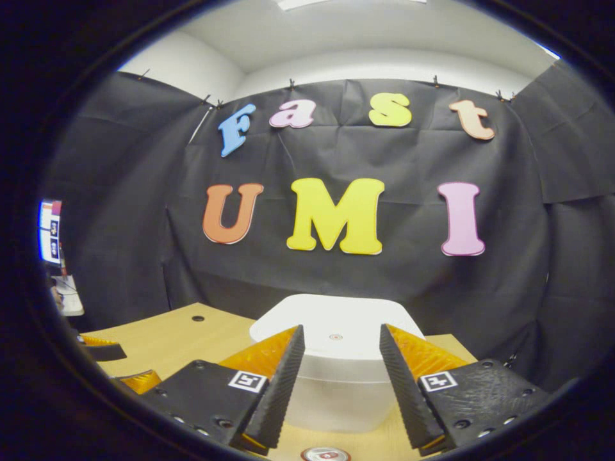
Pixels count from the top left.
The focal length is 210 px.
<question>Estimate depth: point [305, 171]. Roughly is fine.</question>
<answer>That's 77 centimeters.</answer>
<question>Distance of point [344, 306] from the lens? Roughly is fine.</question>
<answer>Estimated at 32 centimeters.</answer>
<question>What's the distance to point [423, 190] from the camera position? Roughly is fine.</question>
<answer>Its depth is about 63 centimeters.</answer>
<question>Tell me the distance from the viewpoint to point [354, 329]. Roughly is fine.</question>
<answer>Approximately 23 centimeters.</answer>
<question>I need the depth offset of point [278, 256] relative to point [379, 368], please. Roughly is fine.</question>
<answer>Around 61 centimeters deeper.</answer>
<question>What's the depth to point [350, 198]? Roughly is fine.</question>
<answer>I'd estimate 70 centimeters.</answer>
